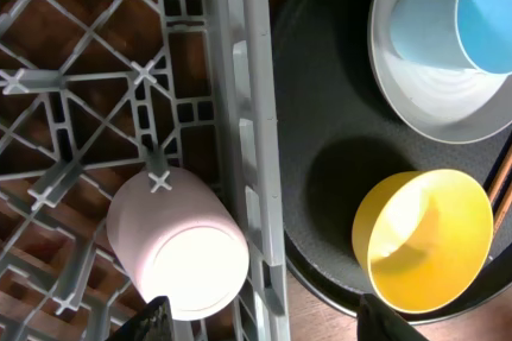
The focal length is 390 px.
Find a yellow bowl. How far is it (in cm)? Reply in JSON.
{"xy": [424, 221], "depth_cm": 35.3}
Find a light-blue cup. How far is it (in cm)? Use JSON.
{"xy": [474, 18], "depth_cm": 26.6}
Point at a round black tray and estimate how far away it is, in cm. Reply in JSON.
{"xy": [347, 143], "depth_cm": 31.5}
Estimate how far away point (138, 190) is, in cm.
22.3
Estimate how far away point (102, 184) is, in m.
0.257
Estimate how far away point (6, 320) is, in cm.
25.5
